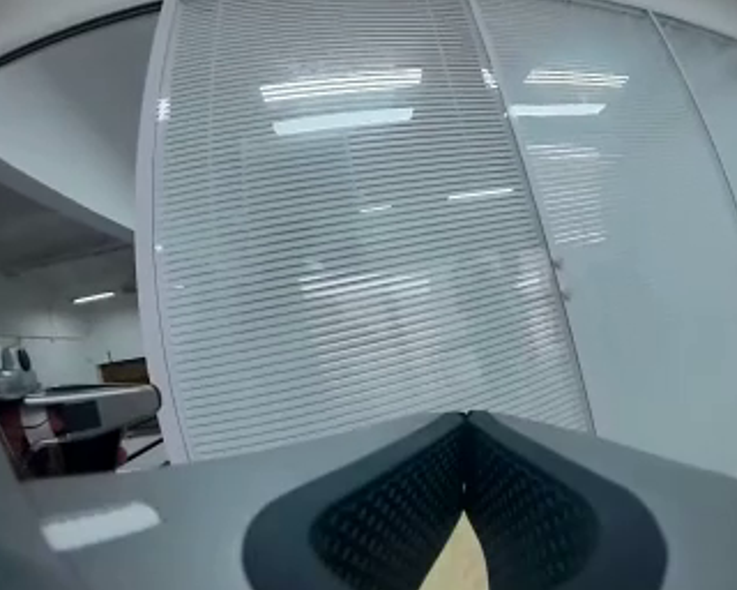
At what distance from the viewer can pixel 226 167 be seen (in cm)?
96.0

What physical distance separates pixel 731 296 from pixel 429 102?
1.415 m

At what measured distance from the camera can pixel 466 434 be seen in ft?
0.332

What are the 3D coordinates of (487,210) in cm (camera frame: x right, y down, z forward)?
(33.9, -24.4, 95.0)

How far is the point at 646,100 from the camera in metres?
1.009

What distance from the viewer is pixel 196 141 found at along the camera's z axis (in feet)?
3.175

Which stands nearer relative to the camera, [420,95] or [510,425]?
[510,425]

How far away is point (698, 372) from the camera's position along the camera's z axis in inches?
35.02

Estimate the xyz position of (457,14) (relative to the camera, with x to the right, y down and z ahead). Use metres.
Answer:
(0.277, -1.048, 1.031)

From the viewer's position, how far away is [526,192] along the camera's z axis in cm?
95.5

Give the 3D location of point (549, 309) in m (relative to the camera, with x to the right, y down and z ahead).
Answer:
(0.516, 0.055, 0.918)

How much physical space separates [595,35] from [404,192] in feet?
3.929

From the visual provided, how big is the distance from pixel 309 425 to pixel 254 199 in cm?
60.4

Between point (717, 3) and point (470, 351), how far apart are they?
2940 mm

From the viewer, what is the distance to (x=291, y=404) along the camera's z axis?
896 millimetres

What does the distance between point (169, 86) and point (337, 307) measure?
88.9 cm

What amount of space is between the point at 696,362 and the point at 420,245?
1.086 metres

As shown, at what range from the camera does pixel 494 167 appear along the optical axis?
965 mm

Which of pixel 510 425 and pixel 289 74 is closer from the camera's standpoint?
pixel 510 425

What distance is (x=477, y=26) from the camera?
1.020 metres
